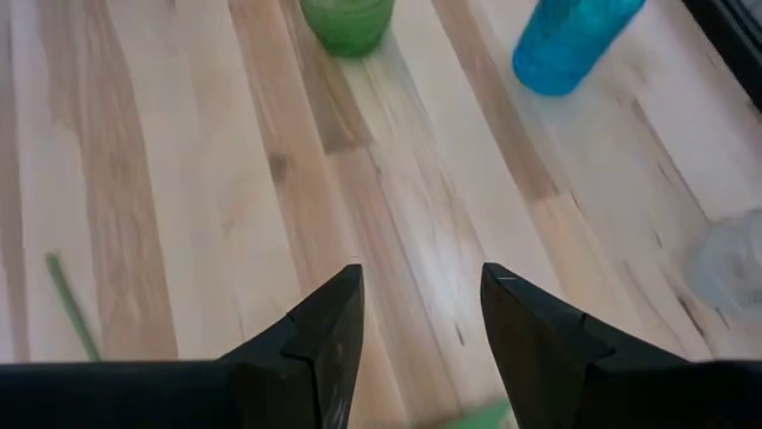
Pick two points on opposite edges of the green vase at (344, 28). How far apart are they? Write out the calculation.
Actual span: about 5.7 cm
Endpoints: (312, 28), (386, 28)
Span in the image = 386 - 312 = 74 px
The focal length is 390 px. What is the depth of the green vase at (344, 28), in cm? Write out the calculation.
Depth = focal length * actual span / span in the image = 390 * 5.7 / 74 = 30.0 cm
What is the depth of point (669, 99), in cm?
32.3
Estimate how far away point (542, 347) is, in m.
0.07
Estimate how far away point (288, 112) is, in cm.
30.9
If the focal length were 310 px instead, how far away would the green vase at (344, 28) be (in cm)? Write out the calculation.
Depth = focal length * actual span / span in the image = 310 * 5.7 / 74 = 23.9 cm
